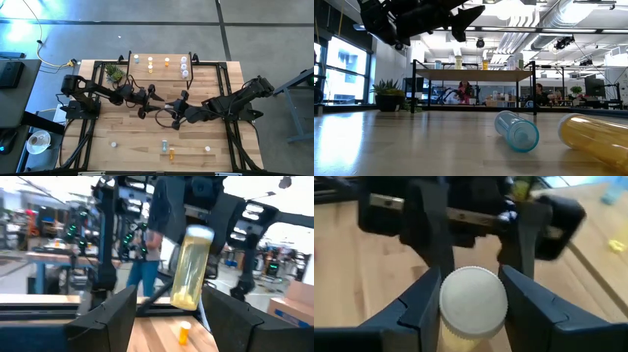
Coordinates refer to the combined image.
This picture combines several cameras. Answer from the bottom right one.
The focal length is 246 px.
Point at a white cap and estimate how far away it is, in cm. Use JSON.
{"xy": [471, 301], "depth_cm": 8.9}
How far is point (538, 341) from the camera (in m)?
0.066
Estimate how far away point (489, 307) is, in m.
0.088
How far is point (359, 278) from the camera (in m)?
0.436
